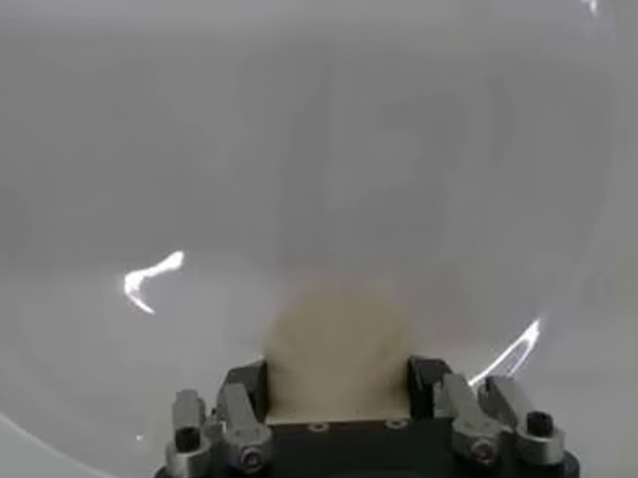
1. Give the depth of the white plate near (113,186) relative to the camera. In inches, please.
Roughly 8.8 inches from the viewpoint.
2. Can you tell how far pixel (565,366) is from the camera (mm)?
Approximately 278 millimetres.
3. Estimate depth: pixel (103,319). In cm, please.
About 23.1 centimetres from the camera.
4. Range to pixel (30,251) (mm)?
Pixel (30,251) sits about 220 millimetres away.
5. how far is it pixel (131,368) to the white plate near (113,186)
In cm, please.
It's about 8.0 centimetres.
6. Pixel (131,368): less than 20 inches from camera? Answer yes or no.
yes
